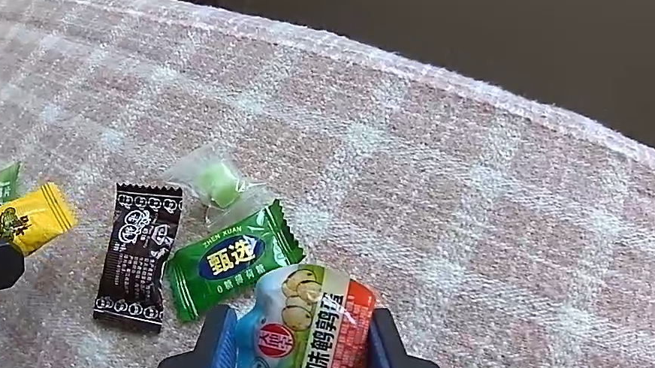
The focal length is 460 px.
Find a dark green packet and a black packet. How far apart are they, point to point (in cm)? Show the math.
Dark green packet: at (233, 258), depth ≈ 15.1 cm
Black packet: at (135, 254), depth ≈ 15.4 cm
Offset across the image ≈ 3.5 cm
Depth offset = 15.4 − 15.1 = 0.3 cm
Straight-line distance = √(offset across the image² + depth offset²) = √(3.5² + 0.3²) = 3.5 cm
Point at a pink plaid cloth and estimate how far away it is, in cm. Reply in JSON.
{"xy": [515, 218], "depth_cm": 14.6}
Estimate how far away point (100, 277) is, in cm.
16.4
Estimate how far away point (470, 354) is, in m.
0.131
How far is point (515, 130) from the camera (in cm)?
16.0
